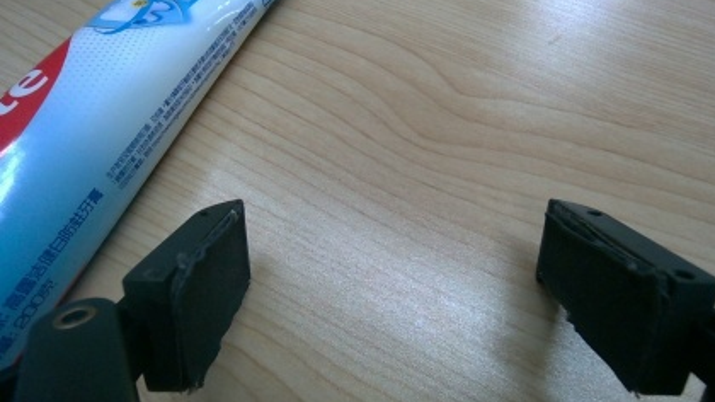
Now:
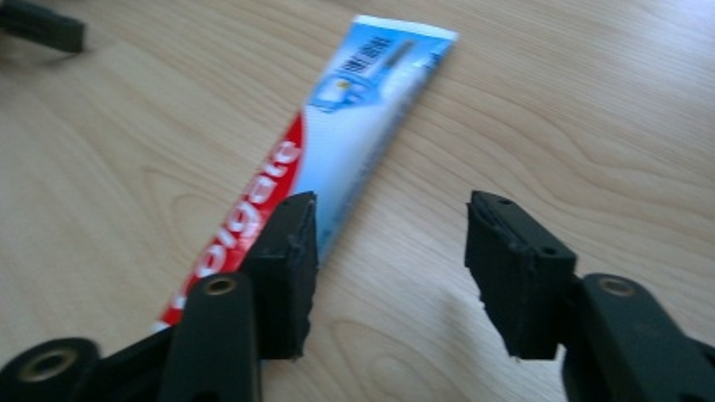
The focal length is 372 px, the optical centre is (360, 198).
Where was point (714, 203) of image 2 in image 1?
[584, 129]
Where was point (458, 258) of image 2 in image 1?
[300, 217]
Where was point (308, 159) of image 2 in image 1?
[59, 89]
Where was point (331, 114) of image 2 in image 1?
[111, 36]
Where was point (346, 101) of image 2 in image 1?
[137, 20]
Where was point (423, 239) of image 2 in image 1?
[255, 198]
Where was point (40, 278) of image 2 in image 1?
out of view
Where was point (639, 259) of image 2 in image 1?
[512, 197]
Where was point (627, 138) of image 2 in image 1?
[495, 67]
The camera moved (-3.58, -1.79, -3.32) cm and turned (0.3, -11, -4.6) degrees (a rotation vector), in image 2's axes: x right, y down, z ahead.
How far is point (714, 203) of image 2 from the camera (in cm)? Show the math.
Match in image 1: (584, 129)
Lens distortion: small
With the camera's turn undone = (584, 129) rotated by (-0.3, 11, 4.6) degrees = (701, 145)
Shift in y = 145 − 203 = -58 px
Pixels from centre = 145 − 198 = -53 px
Depth = (focal length × move down − pixels from centre × move ahead) / shift = (372 × (-1.79) − (-53) × (-3.32)) / (-58) = (-665.88 − 175.96) / (-58) = -841.84 / (-58) = 14.5 cm
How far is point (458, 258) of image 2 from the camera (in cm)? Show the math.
Match in image 1: (300, 217)
Lens distortion: small
With the camera's turn undone = (300, 217) rotated by (-0.3, 11, 4.6) degrees = (370, 217)
Shift in x = 370 − 458 = -88 px
Pixels from centre = 370 − 360 = 10 px
Depth = (focal length × move right − pixels from centre × move ahead) / shift = (372 × (-3.58) − 10 × (-3.32)) / (-88) = (-1331.76 − (-33.2)) / (-88) = -1298.56 / (-88) = 14.8 cm
